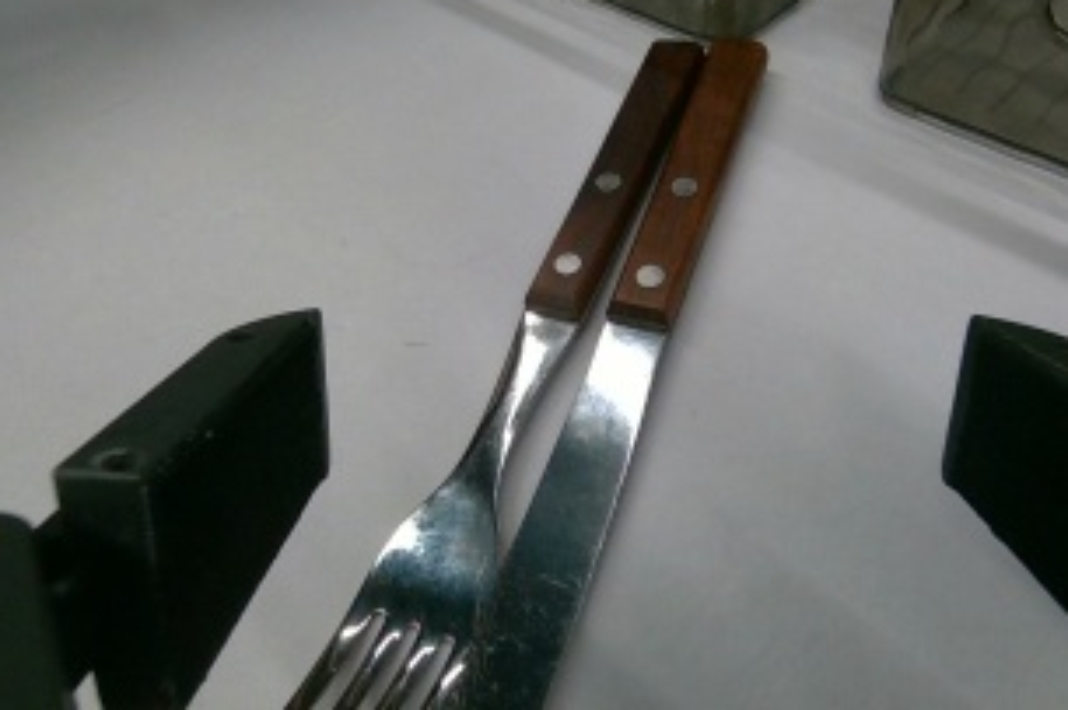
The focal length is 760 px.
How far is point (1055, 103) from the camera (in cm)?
16.7
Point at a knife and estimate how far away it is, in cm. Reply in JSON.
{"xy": [639, 327], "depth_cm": 15.5}
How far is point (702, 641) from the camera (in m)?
0.120
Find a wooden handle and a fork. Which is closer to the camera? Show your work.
Wooden handle: at (600, 218), depth ≈ 17.1 cm
Fork: at (404, 631), depth ≈ 12.6 cm
Depths: 12.6 < 17.1
Closer to the camera: fork
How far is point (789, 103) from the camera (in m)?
0.204
